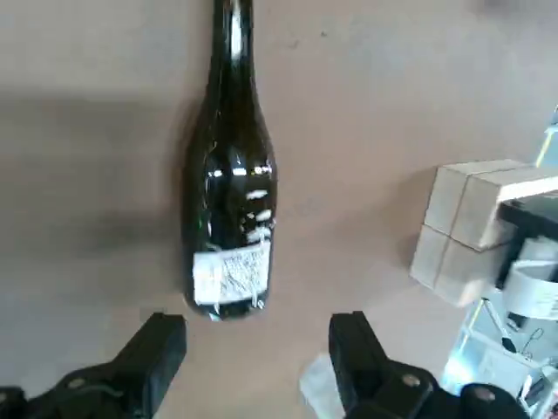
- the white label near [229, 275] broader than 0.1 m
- no
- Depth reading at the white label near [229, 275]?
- approx. 0.282 m
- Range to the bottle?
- approx. 0.261 m
